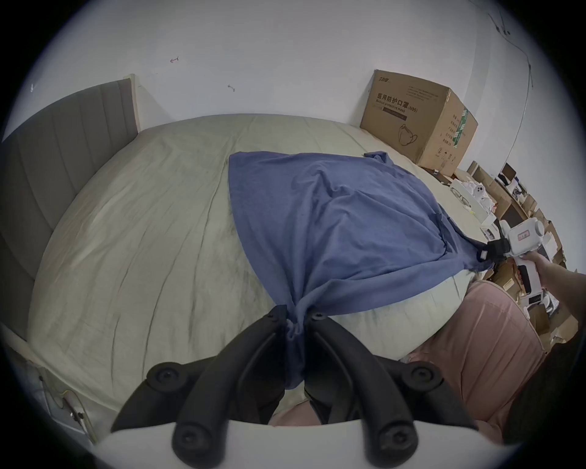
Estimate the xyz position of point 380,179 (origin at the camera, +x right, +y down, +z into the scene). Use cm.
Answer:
(22.7, -14.6, 40.0)

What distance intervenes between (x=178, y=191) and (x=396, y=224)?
42.1cm

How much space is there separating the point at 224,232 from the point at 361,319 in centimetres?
21.4

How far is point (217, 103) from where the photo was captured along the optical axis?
0.745 meters

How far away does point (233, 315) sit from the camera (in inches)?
6.61

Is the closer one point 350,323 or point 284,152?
point 350,323

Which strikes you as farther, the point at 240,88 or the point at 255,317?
the point at 240,88

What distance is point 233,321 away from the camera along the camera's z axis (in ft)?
0.538

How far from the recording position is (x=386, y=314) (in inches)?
7.08

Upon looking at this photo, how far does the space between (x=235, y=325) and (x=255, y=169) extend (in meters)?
0.304

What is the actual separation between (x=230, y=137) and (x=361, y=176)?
43.8 centimetres

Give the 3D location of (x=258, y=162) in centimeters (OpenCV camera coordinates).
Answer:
(-8.1, -16.9, 37.5)

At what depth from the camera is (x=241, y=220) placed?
0.247 metres

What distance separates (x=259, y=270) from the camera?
0.197 m

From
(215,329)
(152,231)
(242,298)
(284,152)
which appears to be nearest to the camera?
(215,329)

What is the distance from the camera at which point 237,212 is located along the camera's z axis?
0.844 feet

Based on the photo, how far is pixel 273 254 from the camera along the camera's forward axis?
208 millimetres

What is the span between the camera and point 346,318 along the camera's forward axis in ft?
0.562

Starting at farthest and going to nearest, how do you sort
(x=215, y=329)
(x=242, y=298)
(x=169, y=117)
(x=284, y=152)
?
(x=169, y=117) > (x=284, y=152) > (x=242, y=298) > (x=215, y=329)

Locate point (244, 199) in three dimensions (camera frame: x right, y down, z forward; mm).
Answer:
(-81, -60, 281)

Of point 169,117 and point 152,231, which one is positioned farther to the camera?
point 169,117

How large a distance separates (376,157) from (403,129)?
1.802 feet

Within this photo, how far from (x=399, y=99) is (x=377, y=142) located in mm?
350
